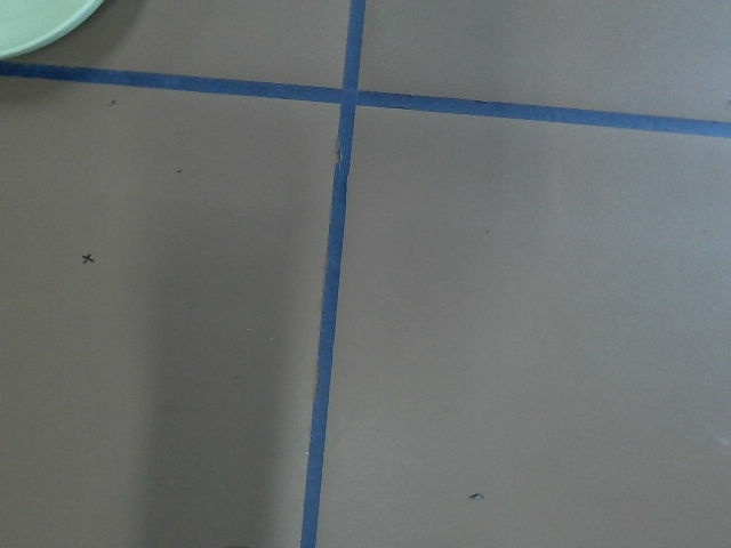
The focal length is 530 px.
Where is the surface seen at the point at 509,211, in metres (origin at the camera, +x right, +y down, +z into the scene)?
(0.097, -0.041, 0.357)

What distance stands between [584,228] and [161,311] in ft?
0.95

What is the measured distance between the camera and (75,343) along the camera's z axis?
0.36 meters

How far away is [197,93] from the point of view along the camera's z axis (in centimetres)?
35.5

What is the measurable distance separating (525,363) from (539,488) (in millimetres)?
85

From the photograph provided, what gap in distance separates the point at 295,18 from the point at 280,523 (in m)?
0.34

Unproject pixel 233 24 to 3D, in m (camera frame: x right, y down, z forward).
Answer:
(-0.090, -0.166, 0.354)

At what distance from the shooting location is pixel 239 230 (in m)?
0.36

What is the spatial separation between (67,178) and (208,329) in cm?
13.9

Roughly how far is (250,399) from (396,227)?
15.2 centimetres

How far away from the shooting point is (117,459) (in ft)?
1.17

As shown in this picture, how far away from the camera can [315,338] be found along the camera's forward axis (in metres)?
0.36

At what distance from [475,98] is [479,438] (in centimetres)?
23.0

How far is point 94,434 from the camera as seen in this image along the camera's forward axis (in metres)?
0.36

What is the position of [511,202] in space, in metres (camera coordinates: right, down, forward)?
(0.097, -0.047, 0.357)

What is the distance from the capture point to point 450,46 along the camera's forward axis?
1.162ft

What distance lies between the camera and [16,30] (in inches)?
13.09

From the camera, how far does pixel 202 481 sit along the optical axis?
0.36 m
